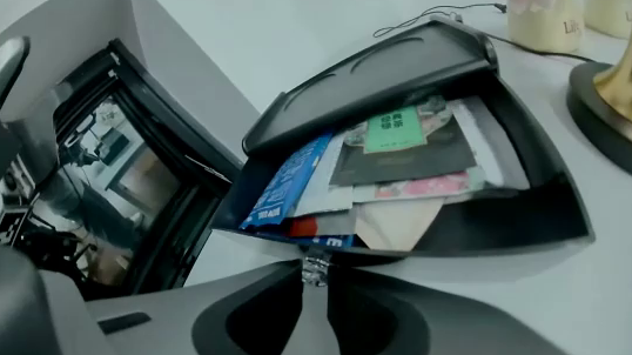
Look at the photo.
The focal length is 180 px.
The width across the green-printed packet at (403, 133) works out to 4 centimeters.
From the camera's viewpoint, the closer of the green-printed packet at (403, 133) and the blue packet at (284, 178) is the green-printed packet.
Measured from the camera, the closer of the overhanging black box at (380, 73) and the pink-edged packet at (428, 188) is the pink-edged packet.
